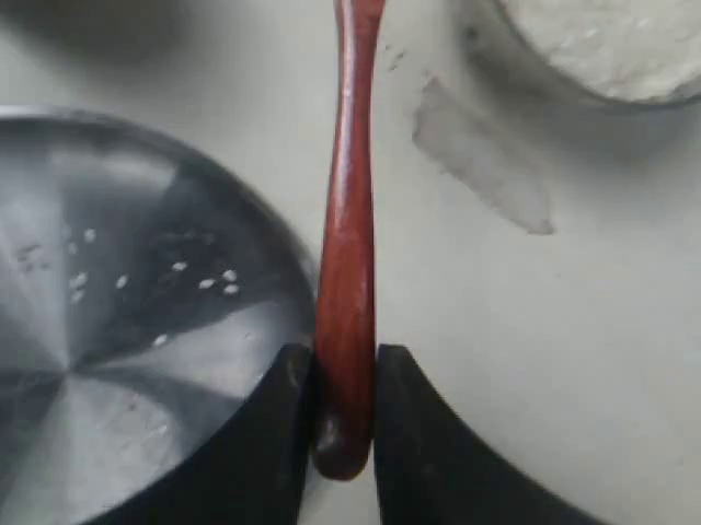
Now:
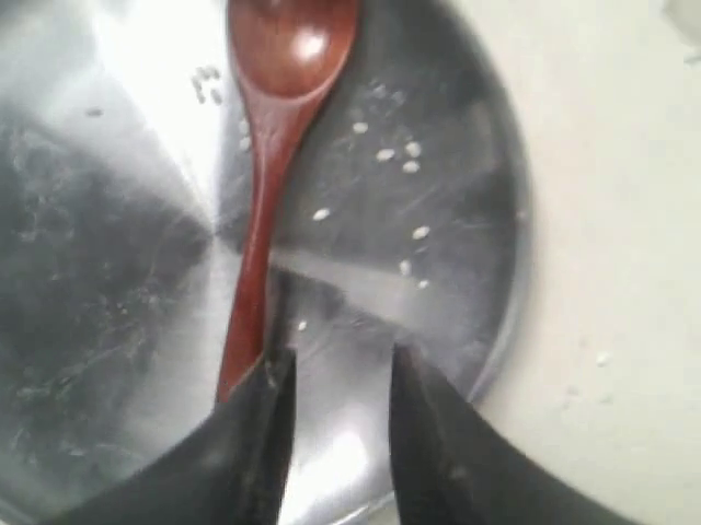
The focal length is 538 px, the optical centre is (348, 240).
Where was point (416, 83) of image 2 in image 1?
[222, 226]
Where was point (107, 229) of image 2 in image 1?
out of view
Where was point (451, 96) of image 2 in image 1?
[252, 233]
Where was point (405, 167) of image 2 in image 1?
[227, 290]
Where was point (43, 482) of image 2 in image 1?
out of view
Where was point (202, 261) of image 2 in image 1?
[60, 397]
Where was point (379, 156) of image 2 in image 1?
[201, 286]
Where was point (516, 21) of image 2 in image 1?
[298, 160]
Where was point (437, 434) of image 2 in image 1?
on the gripper
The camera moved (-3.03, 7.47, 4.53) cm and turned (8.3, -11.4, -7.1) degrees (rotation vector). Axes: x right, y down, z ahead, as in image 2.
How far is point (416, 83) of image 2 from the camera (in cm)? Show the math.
Match in image 1: (222, 226)
Lens distortion: small
With the camera's turn undone = (222, 226) rotated by (-8.3, 11.4, 7.1) degrees = (329, 295)
Parallax in y = 295 - 83 = 212 px
Pixels from centre = 295 - 240 = 55 px
Depth = (focal length * move down - pixels from centre * move ahead) / parallax = (538 * 7.47 - 55 * 4.53) / 212 = (4018.86 - 249.15) / 212 = 3769.71 / 212 = 17.8 cm
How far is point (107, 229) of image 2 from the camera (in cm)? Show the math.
Match in image 1: out of view, so can't triangulate
Depth by eye: about 17.5 cm
